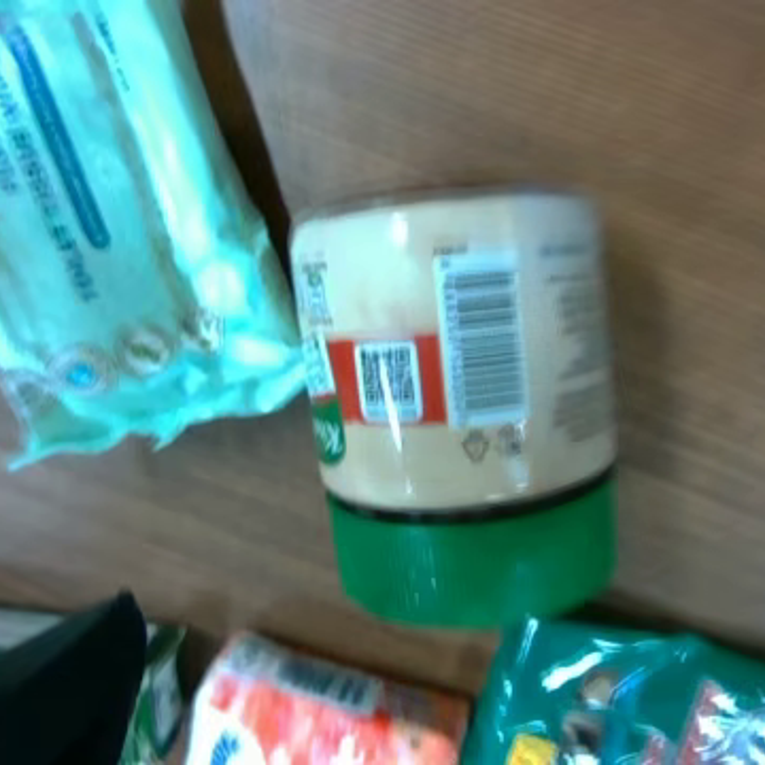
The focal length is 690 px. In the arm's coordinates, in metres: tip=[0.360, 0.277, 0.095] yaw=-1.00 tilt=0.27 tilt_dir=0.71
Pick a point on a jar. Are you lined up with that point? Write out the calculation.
Jar: at (447, 279)
Where the gripper would land: (484, 528)
Gap right in the image ≈ -0.007 m
Gap up in the image ≈ 0.048 m
Image right, in the arm's axes = (cos(yaw), sin(yaw)) = (cos(-1.00), sin(-1.00)) = (0.540, -0.841)
Image up, in the arm's axes = (-sin(yaw), cos(yaw)) = (0.841, 0.540)
Move = gap right × image right + gap up × image up = -0.007 × (0.540, -0.841) + 0.048 × (0.841, 0.540) = (0.037, 0.032) m
Goal = tip + move = (0.360, 0.277) + (0.037, 0.032) = (0.397, 0.309) m
Distance to move = √(0.037² + 0.032²) = 0.049 m
Lined up (within 0.02 m)? 0.049 ≥ 0.02, so no
